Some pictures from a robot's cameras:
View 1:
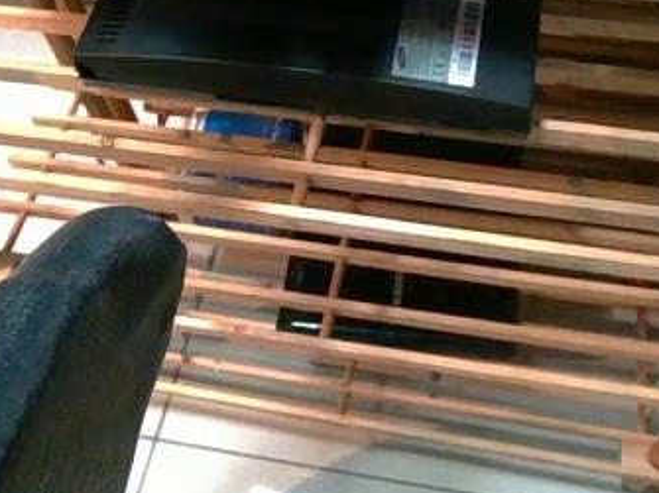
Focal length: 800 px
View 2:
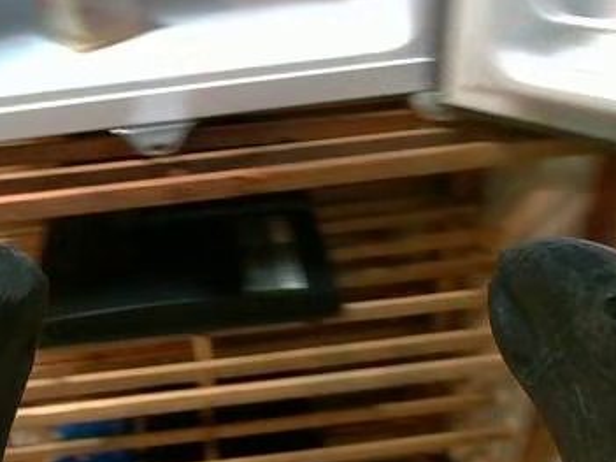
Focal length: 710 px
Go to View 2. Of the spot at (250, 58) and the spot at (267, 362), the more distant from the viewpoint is the spot at (267, 362).
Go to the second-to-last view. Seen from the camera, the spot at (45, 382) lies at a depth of 6.7 cm.
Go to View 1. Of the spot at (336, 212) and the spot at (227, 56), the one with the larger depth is the spot at (336, 212).
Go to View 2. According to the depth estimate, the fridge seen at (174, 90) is 44.7 cm from the camera.
